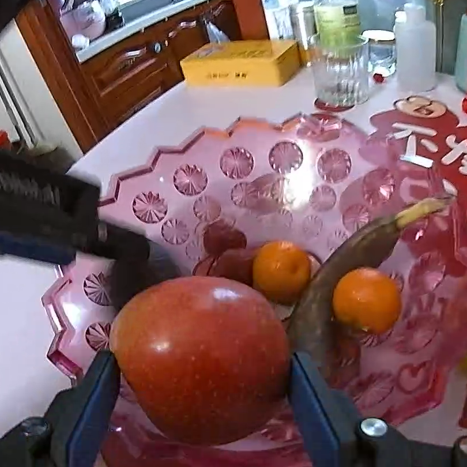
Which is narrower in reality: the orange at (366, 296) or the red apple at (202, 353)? orange
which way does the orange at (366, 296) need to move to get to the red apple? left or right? left
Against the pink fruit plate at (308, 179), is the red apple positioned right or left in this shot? left
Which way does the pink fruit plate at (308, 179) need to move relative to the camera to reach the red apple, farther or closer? closer
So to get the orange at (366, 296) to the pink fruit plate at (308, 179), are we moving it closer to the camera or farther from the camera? farther
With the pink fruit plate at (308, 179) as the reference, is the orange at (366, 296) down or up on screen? down
